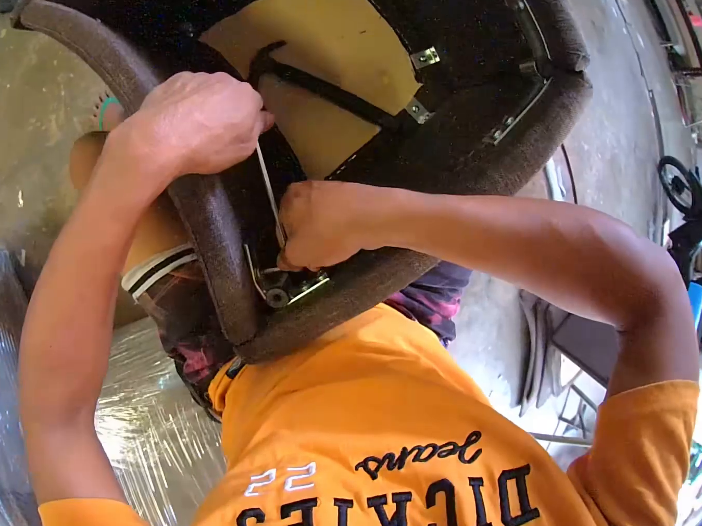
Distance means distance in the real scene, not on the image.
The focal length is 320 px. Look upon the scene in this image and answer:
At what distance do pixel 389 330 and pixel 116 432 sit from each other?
495mm

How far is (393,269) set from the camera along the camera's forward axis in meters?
0.262

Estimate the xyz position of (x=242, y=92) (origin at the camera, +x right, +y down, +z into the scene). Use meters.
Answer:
(-0.075, -0.125, 0.200)

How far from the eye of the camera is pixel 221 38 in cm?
46.2

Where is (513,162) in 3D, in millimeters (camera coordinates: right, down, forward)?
(136, -78, 227)

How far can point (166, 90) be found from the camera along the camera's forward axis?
0.171 m

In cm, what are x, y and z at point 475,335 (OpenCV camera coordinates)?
(50.8, 28.7, 119.4)

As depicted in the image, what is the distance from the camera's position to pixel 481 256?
195 mm

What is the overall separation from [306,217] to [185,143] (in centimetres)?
10.3

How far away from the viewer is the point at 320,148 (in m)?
0.570

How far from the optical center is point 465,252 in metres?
0.197

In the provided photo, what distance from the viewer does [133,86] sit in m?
0.181

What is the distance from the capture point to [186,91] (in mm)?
171

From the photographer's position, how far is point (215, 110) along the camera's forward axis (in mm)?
175

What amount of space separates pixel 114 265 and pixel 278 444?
19.1 cm

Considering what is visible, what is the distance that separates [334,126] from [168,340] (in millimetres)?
458

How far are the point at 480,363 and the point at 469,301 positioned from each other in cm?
33.6
